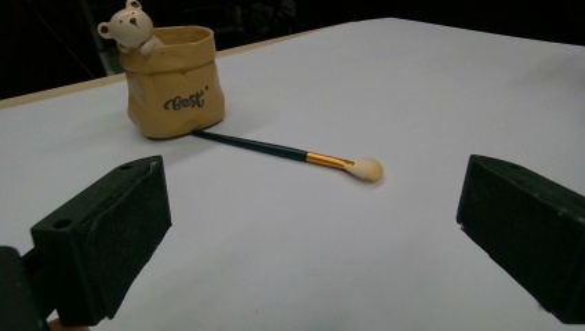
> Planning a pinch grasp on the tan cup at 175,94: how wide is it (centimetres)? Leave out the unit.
7.1
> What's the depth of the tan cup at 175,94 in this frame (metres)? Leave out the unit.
0.237
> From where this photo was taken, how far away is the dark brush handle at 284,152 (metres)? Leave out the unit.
0.230
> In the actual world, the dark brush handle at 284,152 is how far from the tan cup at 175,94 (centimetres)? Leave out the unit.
9.9
